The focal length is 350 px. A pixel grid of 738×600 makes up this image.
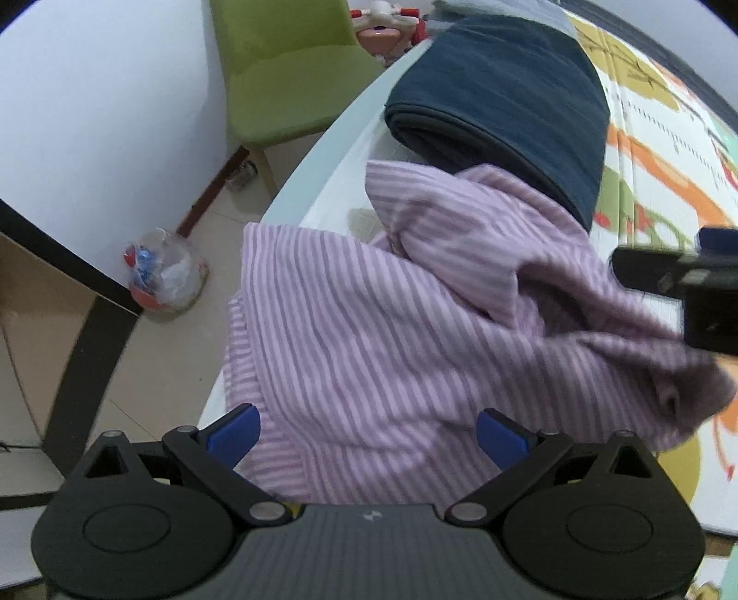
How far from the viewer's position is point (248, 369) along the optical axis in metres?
0.223

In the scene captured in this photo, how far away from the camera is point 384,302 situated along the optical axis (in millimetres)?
176

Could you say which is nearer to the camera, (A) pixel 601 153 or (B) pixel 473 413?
(B) pixel 473 413

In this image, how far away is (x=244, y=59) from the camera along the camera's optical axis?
0.894 metres

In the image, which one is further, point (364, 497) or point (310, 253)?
point (310, 253)

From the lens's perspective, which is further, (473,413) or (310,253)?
(310,253)

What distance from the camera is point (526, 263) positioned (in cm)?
14.4

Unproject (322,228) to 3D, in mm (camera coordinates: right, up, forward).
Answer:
(-42, 71, 272)

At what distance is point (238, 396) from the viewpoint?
0.217m

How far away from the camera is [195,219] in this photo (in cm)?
107.7

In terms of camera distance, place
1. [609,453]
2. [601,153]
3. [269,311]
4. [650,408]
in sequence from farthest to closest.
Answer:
[601,153], [269,311], [650,408], [609,453]

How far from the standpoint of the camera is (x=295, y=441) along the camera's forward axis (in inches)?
7.94

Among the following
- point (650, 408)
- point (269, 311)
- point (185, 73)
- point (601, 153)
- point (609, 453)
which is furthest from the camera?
point (185, 73)

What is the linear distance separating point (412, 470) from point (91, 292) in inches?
52.17

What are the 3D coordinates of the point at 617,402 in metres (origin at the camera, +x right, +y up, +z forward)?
(0.130, -0.046, 0.145)

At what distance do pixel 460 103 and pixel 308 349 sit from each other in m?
0.227

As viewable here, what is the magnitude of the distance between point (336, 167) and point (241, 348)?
0.613 ft

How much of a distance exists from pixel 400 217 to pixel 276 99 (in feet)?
2.849

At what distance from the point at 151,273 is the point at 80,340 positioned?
0.515 m

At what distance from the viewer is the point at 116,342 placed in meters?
0.921

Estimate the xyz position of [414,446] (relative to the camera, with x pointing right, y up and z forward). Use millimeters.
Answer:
(22, -70, 173)

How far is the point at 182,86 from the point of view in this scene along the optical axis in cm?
85.9

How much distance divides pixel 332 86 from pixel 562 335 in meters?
0.936
